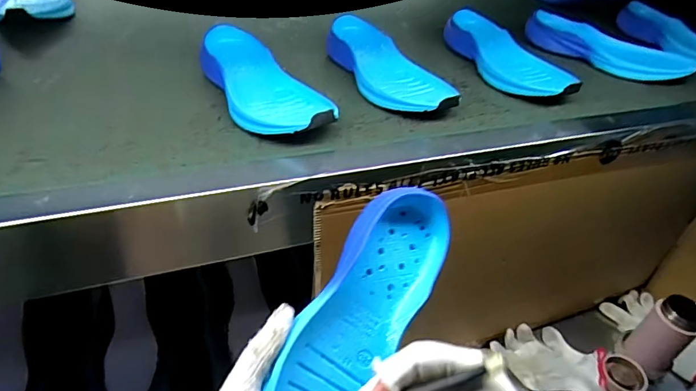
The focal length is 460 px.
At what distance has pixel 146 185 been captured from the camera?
429 mm

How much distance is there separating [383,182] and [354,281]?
0.144 metres

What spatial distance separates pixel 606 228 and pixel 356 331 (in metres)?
0.603

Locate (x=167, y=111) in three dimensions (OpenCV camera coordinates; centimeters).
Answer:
(-21.4, -9.9, 54.3)

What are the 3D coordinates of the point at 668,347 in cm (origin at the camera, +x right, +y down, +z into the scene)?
(49.9, 23.6, 71.8)

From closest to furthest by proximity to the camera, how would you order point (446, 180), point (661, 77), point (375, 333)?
point (375, 333), point (446, 180), point (661, 77)

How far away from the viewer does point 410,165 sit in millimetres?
495

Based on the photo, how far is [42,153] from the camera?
0.465 m

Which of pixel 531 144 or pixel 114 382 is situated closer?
pixel 531 144

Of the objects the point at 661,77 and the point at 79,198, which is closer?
the point at 79,198

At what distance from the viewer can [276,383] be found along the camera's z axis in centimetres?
33.6

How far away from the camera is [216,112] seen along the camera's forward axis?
1.786 ft

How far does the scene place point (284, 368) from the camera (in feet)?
1.127

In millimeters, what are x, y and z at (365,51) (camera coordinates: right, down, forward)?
(26, -214, 682)

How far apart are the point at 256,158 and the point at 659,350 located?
0.696 meters

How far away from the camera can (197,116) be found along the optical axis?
538mm

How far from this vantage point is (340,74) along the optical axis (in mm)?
666

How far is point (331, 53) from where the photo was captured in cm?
70.1

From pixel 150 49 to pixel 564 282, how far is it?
2.631 feet

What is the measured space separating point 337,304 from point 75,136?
34.3 centimetres

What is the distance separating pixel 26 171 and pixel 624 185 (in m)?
0.815

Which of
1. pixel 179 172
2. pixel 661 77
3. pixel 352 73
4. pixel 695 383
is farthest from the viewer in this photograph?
pixel 695 383

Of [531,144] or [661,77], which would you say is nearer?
[531,144]
